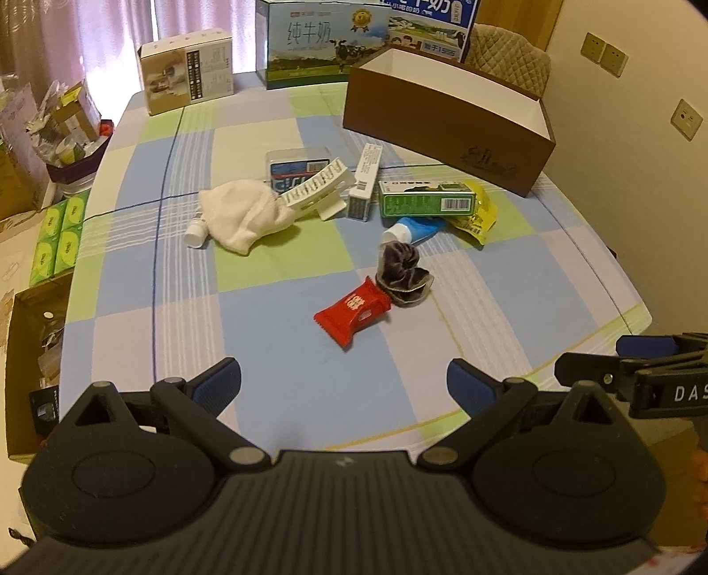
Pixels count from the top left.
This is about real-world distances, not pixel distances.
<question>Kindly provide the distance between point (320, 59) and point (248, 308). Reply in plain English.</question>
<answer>About 57.9 cm apart.</answer>
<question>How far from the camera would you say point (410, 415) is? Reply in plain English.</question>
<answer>I'd estimate 27.2 cm.</answer>
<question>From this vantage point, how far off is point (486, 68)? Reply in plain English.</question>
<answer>Approximately 76.9 cm.</answer>
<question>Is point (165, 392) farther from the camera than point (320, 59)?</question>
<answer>no</answer>
